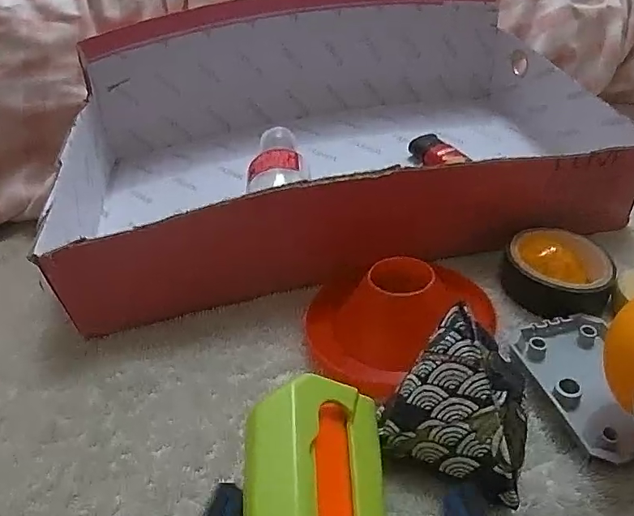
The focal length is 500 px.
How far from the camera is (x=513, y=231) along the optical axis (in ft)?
0.701

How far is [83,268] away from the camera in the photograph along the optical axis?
0.177m

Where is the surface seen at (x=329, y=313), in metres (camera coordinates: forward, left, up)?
(0.187, -0.005, -0.021)

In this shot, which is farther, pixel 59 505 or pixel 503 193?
pixel 503 193

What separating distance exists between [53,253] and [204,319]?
2.66 inches

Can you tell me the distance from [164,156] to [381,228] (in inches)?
7.14

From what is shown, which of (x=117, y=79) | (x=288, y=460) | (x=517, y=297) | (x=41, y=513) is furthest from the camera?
(x=117, y=79)

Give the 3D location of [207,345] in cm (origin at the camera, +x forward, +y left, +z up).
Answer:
(18.6, 4.2, -3.3)

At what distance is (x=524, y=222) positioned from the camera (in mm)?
212

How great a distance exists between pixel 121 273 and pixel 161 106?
166 mm

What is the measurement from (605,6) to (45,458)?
50.7cm

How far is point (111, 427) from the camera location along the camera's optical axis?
0.158 m

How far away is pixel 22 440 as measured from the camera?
156 millimetres

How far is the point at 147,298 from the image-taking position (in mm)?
193

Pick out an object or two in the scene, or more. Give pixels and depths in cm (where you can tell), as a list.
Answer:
- open red cardboard box [349,247]: 20.0 cm
- red-capped jar [436,150]: 26.5 cm
- small clear bottle [274,162]
- orange slider [338,497]: 10.2 cm

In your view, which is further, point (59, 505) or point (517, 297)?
point (517, 297)

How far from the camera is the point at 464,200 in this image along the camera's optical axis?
0.197 metres

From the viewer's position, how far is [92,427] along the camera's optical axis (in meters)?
0.159
